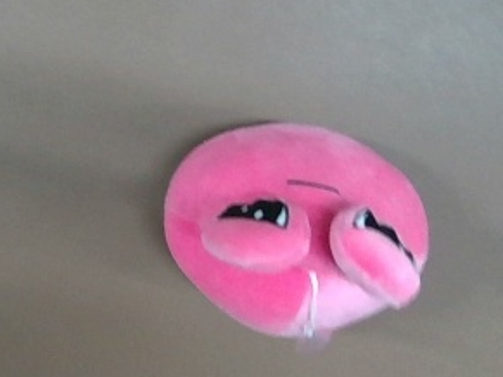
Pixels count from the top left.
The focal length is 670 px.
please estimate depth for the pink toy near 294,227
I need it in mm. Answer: 375mm
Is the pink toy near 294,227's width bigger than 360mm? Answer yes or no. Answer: No
